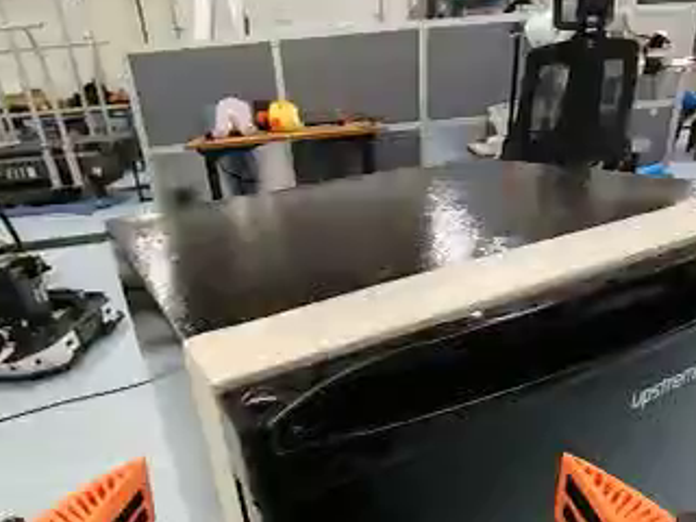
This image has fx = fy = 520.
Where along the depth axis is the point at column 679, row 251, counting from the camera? 0.287 m
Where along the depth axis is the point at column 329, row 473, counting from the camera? 0.170 m
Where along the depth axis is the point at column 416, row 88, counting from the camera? 3.184 m
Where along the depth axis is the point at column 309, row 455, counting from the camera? 0.165 m
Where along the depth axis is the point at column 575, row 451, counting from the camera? 0.238 m
